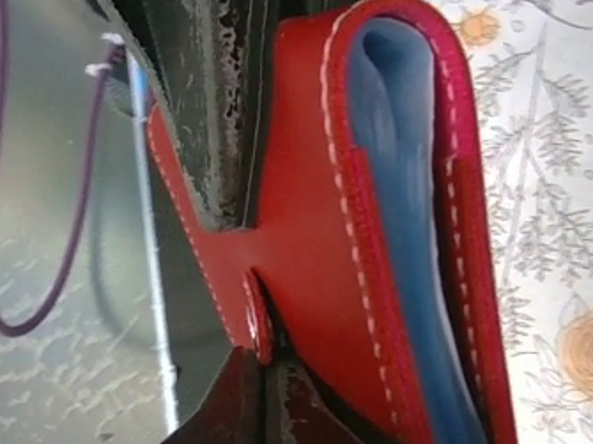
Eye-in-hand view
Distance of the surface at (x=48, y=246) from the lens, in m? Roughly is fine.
about 0.54 m
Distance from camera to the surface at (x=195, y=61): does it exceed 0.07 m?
yes
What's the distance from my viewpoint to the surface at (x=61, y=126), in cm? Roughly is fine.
about 56 cm
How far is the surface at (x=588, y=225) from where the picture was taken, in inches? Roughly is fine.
about 14 in
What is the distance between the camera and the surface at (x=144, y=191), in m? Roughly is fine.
about 0.50 m
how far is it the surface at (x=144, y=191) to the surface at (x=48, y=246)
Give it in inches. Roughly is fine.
about 4 in
